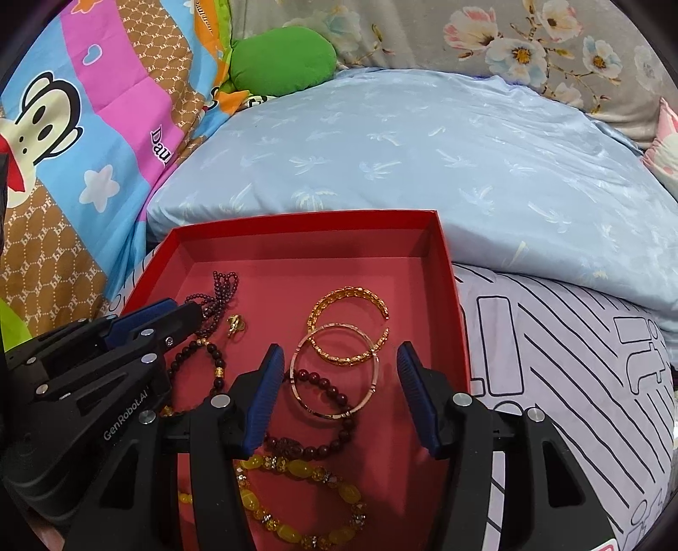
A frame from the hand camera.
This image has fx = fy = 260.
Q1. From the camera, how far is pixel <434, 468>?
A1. In this image, the depth of pixel <434, 468> is roughly 4.5 inches.

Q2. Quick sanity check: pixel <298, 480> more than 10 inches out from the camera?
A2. no

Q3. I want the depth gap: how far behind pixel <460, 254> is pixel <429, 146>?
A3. With pixel <460, 254> set to zero depth, pixel <429, 146> sits at 3.1 inches.

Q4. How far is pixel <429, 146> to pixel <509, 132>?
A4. Taking depth into account, pixel <429, 146> and pixel <509, 132> are 7.2 inches apart.

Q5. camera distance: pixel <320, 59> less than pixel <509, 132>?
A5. no

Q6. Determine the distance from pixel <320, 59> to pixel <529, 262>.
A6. Straight-line distance, pixel <320, 59> to pixel <529, 262>: 32.7 inches.

